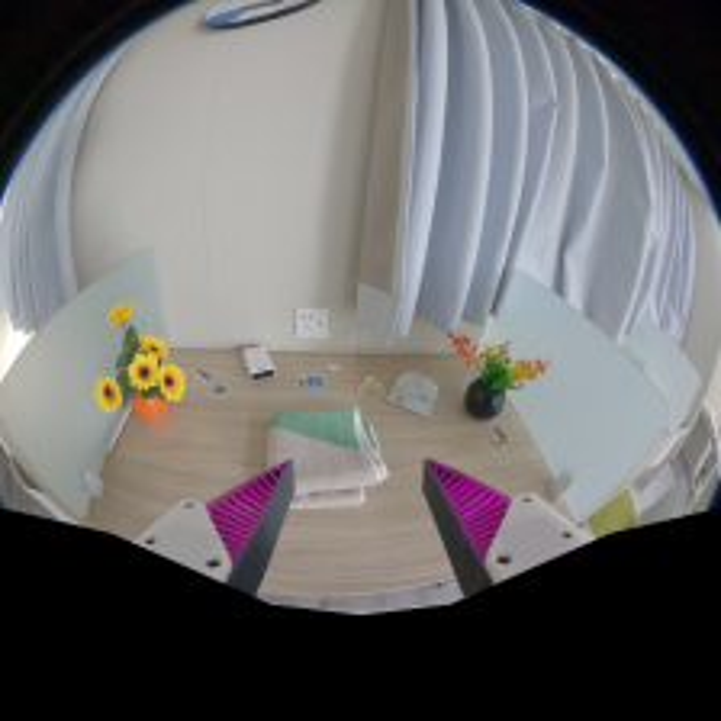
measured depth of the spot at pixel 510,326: 69.5 cm
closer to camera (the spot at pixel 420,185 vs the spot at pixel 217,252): the spot at pixel 420,185
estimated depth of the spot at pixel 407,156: 39.8 cm
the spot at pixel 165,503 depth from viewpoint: 35.9 cm
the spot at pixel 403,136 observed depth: 38.3 cm
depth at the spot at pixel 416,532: 40.5 cm
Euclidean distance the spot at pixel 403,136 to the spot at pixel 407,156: 4.4 cm
